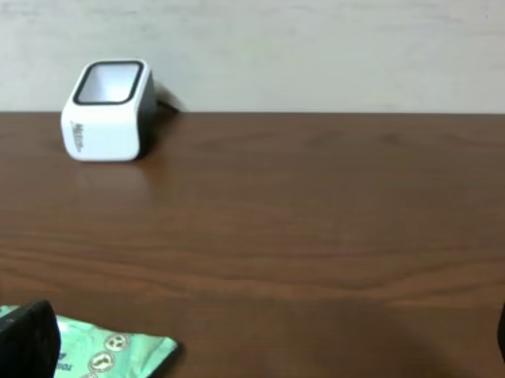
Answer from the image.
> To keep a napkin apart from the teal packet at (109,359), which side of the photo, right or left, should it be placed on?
right
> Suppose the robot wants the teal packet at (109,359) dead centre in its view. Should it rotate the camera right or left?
left
